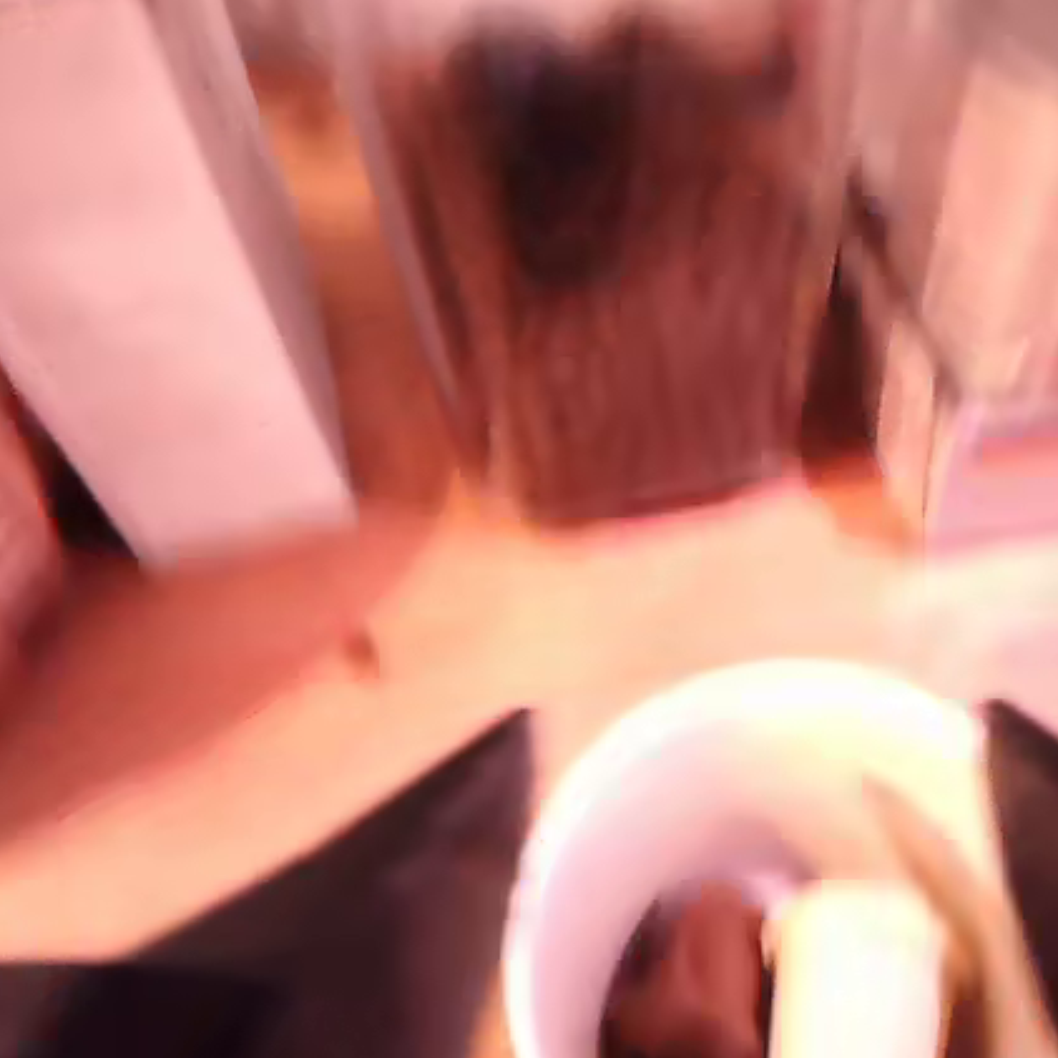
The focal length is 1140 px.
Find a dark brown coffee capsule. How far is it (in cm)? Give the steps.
Pixel: (689, 996)
Edge pixels: (614, 982), (762, 982)
Size in the image = 762 − 614 = 148 px
Real size ≈ 2.5 cm
Distance = focal length × real size / size in the image = 1140 × 2.5 / 148 = 19.3 cm
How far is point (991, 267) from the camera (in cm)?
23.1
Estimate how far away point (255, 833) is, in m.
0.243
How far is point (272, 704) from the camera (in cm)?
26.1
